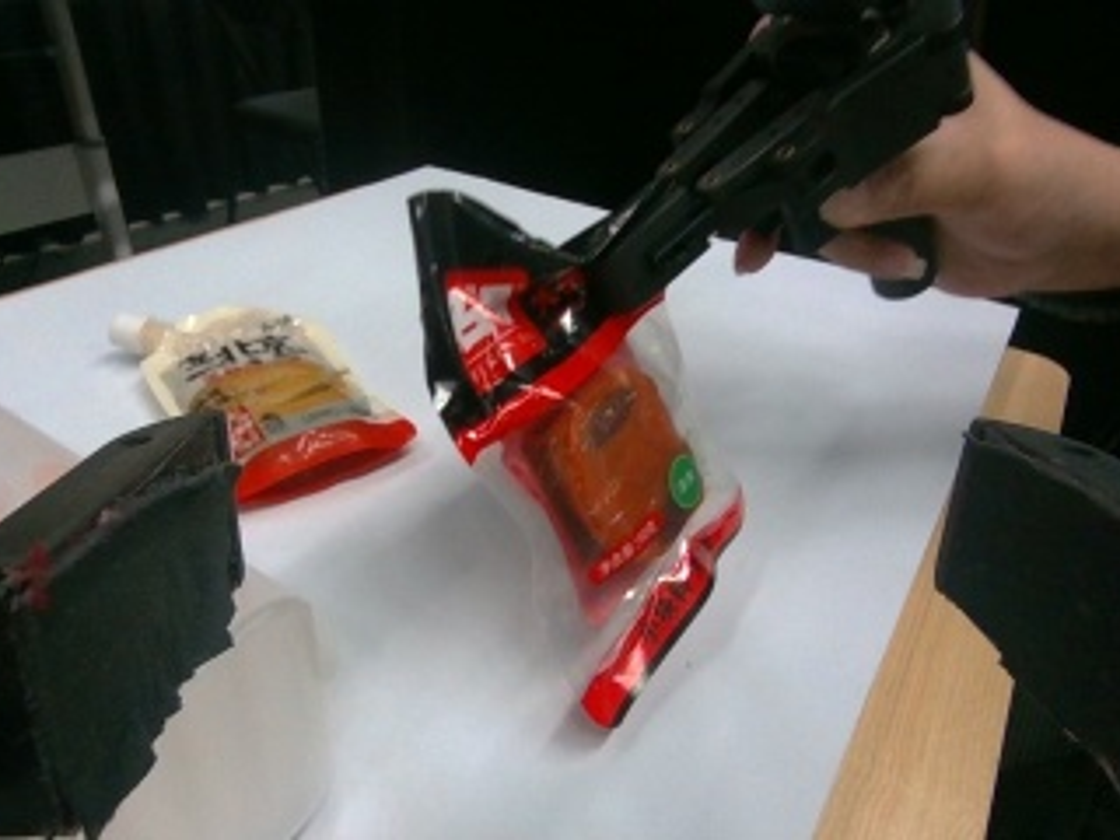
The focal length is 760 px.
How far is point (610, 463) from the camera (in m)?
0.233
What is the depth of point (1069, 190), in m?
0.253
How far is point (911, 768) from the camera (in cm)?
24.1
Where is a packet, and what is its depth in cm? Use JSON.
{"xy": [551, 372], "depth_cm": 21.6}
